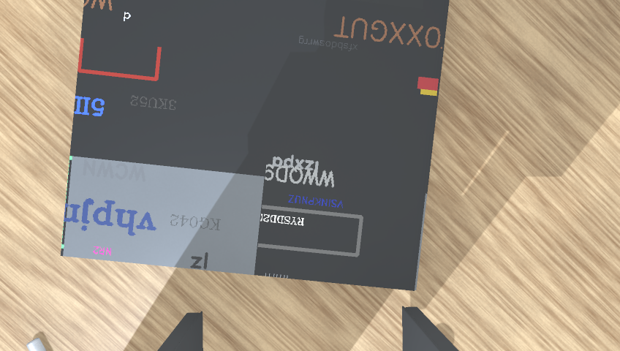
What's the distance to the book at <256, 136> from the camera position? 15.1 centimetres.
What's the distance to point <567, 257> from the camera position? 17.2 centimetres.
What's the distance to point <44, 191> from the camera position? 16.5 centimetres.
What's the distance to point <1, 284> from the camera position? 16.6 centimetres.
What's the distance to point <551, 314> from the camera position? 17.2 centimetres.
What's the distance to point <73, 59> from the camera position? 16.4 centimetres.
